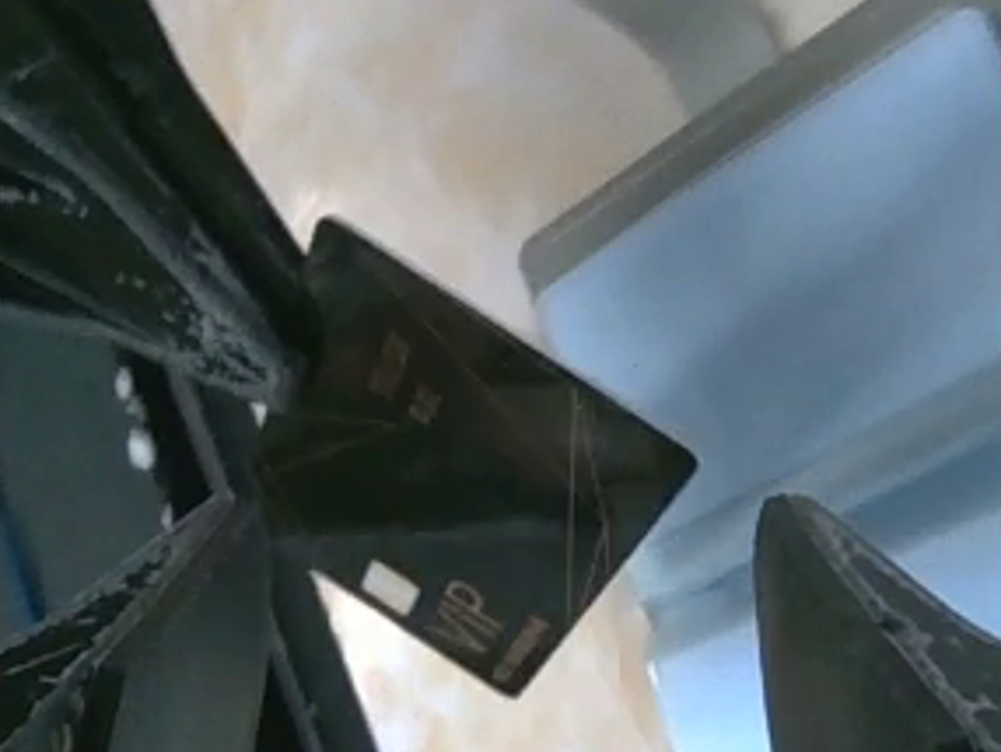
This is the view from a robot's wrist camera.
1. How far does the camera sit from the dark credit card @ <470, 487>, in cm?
19.2 cm.
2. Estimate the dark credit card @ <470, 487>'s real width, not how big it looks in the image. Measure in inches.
1.8 in.
